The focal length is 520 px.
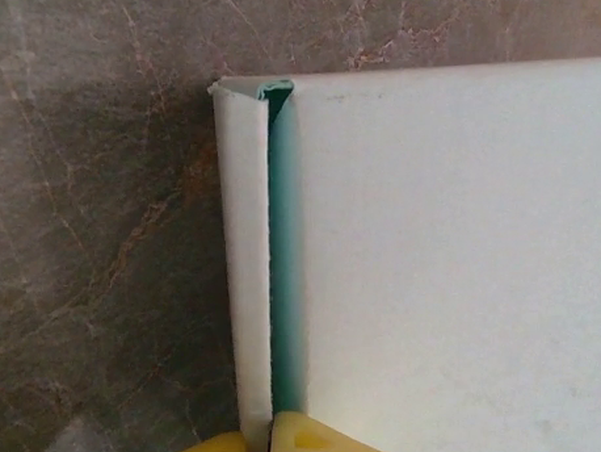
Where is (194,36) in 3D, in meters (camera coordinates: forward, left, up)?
(0.101, 0.021, 0.037)

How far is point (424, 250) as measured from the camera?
109 mm

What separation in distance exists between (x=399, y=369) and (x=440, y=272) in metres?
0.024

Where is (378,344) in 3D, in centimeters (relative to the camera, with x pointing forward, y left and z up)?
(11.2, -1.7, -2.6)

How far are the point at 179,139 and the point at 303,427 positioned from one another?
0.059 meters

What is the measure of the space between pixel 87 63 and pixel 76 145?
13 millimetres

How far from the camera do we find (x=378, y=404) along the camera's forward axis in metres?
0.117

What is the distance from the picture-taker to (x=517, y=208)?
11.4cm

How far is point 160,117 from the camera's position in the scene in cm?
9.7

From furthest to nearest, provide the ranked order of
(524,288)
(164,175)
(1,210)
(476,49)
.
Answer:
(476,49) → (524,288) → (164,175) → (1,210)

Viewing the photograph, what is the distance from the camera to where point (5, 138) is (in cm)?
7.3

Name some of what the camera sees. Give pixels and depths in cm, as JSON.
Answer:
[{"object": "box", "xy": [469, 292], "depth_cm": 11.7}]

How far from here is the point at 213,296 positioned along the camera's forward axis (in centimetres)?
11.6

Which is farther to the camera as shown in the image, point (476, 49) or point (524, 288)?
point (476, 49)

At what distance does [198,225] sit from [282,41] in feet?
0.158

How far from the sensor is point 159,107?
96mm

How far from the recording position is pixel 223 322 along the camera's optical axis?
120 millimetres

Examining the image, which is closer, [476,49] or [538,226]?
[538,226]
